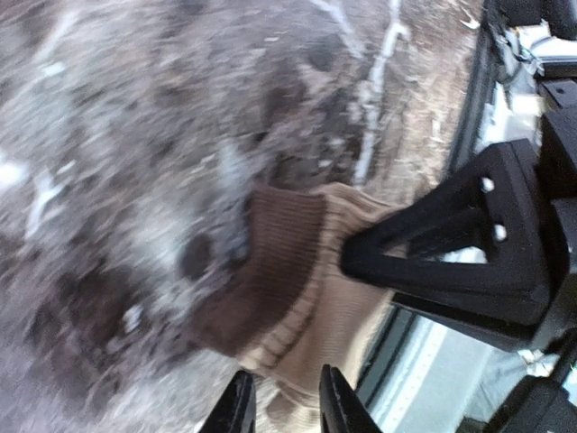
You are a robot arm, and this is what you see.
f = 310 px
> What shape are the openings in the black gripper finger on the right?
They are roughly triangular.
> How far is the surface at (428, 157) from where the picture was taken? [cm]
Approx. 19 centimetres.
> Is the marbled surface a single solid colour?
No, it is mottled with dark and light patches and pale veins.
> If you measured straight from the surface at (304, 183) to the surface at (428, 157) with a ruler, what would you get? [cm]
Approx. 11 centimetres.
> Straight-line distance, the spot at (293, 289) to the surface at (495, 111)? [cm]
Approx. 32 centimetres.
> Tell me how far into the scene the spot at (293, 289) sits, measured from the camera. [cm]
Approx. 11 centimetres.
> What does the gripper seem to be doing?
Handling a brown cloth item
